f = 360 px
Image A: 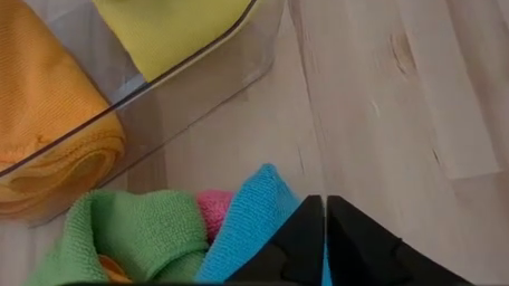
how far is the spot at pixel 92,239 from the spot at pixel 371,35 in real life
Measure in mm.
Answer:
250 mm
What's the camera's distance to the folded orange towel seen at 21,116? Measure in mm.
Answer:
242 mm
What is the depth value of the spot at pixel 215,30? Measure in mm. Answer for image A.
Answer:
254 mm
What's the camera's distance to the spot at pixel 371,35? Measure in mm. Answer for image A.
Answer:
292 mm
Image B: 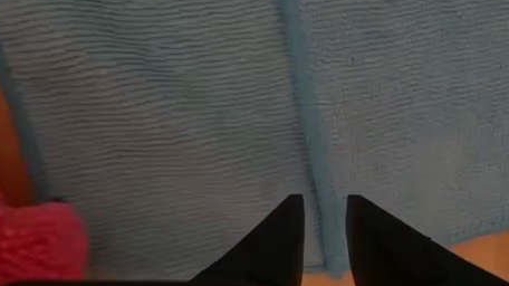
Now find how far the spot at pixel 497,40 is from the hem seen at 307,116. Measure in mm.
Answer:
80 mm
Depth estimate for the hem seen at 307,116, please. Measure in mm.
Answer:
126 mm
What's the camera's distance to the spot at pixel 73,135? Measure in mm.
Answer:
121 mm
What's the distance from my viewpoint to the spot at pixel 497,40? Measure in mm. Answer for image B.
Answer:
129 mm
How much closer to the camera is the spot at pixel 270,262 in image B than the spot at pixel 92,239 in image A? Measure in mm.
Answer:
158 mm
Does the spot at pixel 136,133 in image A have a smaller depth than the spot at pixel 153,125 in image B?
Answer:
no
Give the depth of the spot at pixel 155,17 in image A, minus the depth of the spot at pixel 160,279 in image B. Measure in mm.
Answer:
124 mm
